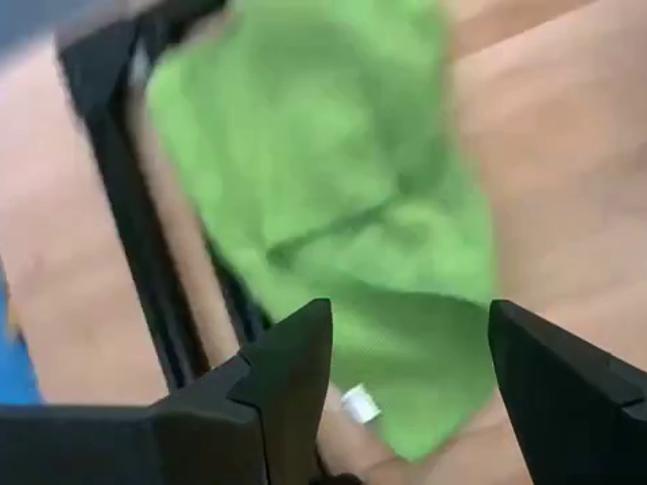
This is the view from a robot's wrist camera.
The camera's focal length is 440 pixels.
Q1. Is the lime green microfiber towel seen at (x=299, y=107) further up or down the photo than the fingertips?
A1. up

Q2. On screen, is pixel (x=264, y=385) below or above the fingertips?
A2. below

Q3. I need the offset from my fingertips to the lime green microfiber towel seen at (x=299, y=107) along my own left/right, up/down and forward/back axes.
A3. 2.2 in left; 1.8 in up; 6.7 in forward

